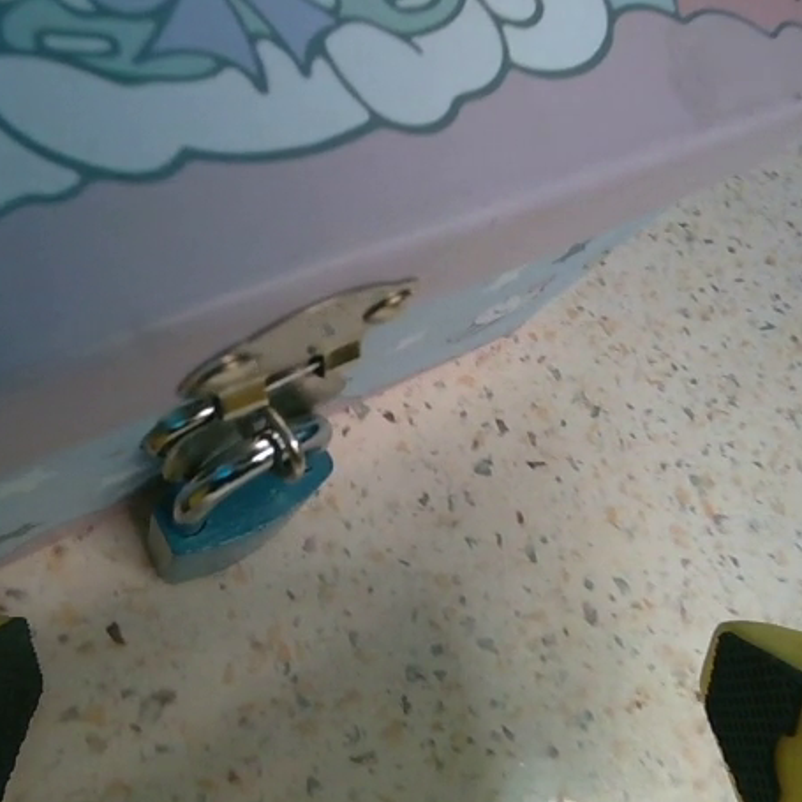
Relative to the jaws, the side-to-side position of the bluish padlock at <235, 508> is 17 mm left.
